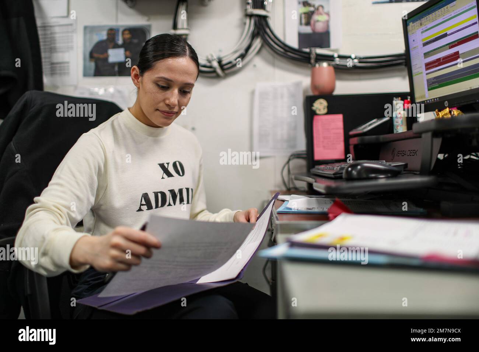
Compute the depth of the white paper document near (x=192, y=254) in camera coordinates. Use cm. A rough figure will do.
65 cm.

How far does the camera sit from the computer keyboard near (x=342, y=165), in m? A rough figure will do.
0.96 m.

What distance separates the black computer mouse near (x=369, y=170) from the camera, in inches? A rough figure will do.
30 in.

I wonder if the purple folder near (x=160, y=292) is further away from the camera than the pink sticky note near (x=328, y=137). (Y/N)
N.

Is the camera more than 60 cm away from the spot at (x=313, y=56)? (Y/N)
Y.

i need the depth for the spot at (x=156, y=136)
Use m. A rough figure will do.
1.11 m.

